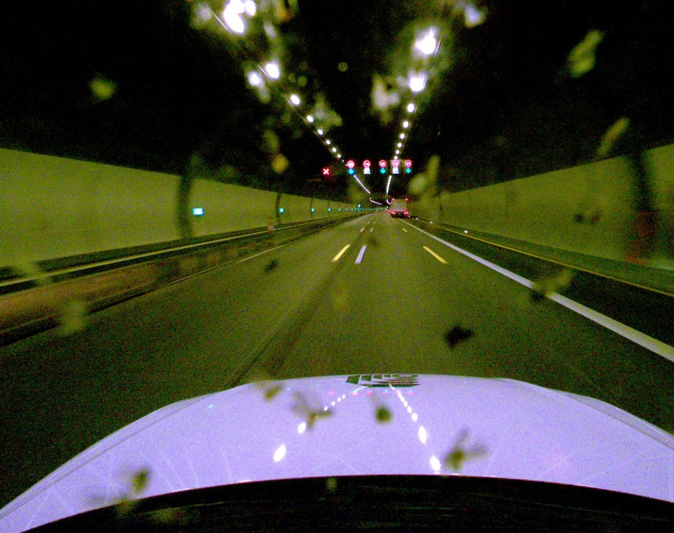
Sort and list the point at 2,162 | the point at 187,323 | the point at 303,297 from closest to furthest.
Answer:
1. the point at 187,323
2. the point at 303,297
3. the point at 2,162

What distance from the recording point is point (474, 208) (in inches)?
1257

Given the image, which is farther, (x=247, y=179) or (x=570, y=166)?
(x=247, y=179)

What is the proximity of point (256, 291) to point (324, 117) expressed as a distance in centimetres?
2316

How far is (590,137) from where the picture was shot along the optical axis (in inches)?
500

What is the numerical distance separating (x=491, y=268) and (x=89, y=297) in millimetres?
8808

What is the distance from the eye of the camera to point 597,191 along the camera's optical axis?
13387mm

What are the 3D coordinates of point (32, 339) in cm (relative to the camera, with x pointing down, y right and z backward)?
(82, -359, -575)

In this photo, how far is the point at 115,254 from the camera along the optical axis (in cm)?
1469

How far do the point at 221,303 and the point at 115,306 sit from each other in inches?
62.1

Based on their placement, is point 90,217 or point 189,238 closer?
point 90,217

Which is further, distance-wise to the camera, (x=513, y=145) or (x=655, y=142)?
(x=513, y=145)

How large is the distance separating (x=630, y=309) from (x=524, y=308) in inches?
61.3

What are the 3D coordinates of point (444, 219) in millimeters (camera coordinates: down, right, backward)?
(-4949, 11682, -46461)

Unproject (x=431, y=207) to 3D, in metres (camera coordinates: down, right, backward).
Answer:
(-8.07, 13.32, -59.93)

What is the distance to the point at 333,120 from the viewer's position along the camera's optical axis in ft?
101

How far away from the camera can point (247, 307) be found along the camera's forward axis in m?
7.23

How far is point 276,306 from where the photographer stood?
726cm

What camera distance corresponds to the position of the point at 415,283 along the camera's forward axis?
30.1 ft

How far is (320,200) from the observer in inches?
2731

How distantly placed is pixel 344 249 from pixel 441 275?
7.12 metres

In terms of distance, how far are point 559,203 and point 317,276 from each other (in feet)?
37.4

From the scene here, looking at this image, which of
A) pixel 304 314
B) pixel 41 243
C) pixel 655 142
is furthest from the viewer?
pixel 41 243
